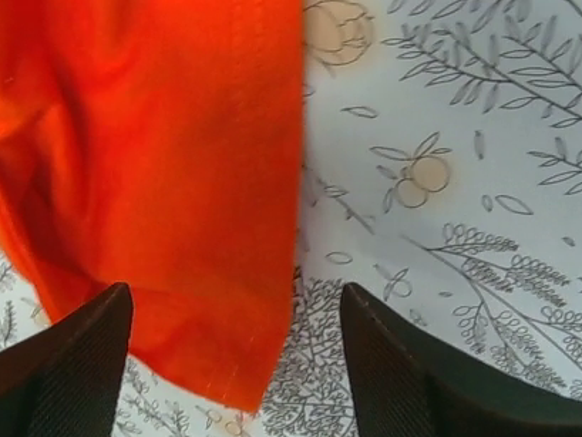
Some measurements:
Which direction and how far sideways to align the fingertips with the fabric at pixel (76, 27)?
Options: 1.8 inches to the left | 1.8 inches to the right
1.8 inches to the left
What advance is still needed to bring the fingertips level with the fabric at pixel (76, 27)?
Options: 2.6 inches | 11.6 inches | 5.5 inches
2.6 inches
